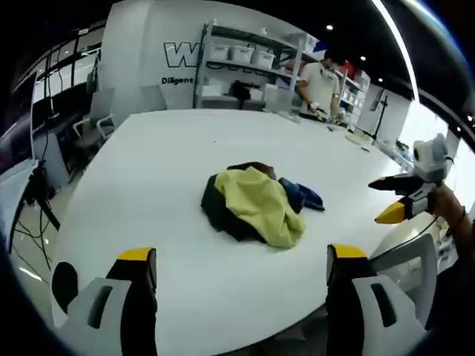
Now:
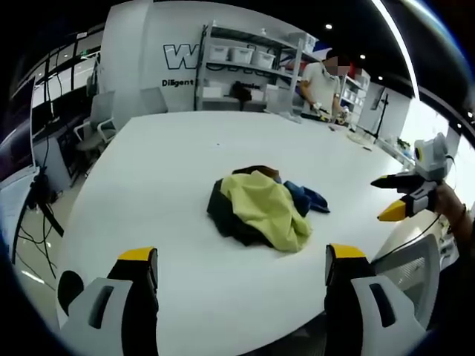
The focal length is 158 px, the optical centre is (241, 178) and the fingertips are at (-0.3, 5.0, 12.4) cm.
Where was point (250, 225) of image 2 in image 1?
[242, 220]
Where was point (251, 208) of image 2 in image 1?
[244, 203]
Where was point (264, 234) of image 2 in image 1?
[257, 229]
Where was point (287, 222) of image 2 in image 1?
[280, 217]
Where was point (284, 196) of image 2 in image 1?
[278, 191]
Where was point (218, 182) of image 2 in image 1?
[212, 177]
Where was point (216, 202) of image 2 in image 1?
[209, 196]
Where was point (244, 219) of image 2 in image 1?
[237, 213]
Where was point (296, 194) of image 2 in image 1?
[290, 191]
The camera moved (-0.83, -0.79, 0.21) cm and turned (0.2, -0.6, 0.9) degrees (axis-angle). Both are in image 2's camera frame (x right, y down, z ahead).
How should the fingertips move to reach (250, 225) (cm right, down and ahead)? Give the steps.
In image 1: (242, 220)
Lens distortion: small
With the camera's turn undone = (242, 220) rotated by (-0.2, 0.6, -0.9) degrees = (244, 221)
Disparity in x = 244 - 250 = -6 px, too small to triangulate
Estimated depth ~ 26.5 cm
Right of the camera ~ 1.6 cm
Down from the camera ~ 8.2 cm
Offset = (right, down, depth) - fingertips = (1.6, 8.2, 26.5) - (-0.3, 5.0, 12.4) = (1.9, 3.2, 14.1) cm
If I closed now, would that point be between the fingertips? no
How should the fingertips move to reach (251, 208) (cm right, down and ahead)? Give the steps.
In image 1: (244, 203)
Lens distortion: small
With the camera's turn undone = (244, 203) rotated by (-0.2, 0.6, -0.9) degrees = (246, 204)
Disparity in x = 246 - 251 = -5 px, too small to triangulate
Estimated depth ~ 27.9 cm
Right of the camera = (x - centre x) * depth / focal length = (251 - 241) * 27.9 / 158 = 1.8 cm
Down from the camera = (y - centre y) * depth / focal length = (208 - 178) * 27.9 / 158 = 5.3 cm
Offset = (right, down, depth) - fingertips = (1.8, 5.3, 27.9) - (-0.3, 5.0, 12.4) = (2.1, 0.3, 15.5) cm
If I closed now, would that point be between the fingertips? no
